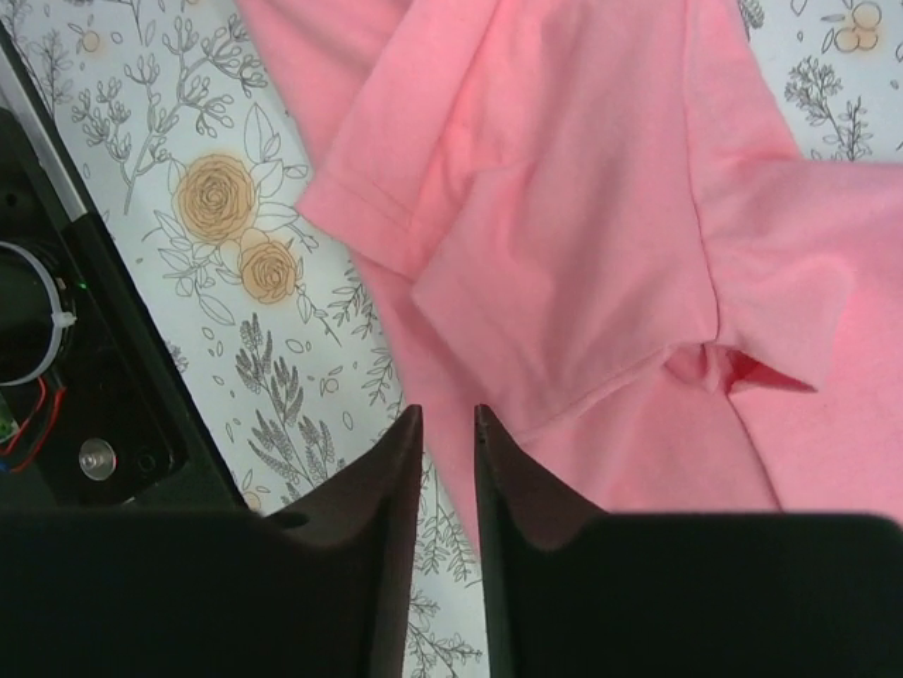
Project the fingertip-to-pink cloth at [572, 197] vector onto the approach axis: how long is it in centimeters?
Along the gripper's pointing direction, the pink cloth at [572, 197] lies ahead of the fingertips by 8.2 cm.
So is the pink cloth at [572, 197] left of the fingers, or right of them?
Relative to the gripper, the pink cloth at [572, 197] is on the right.
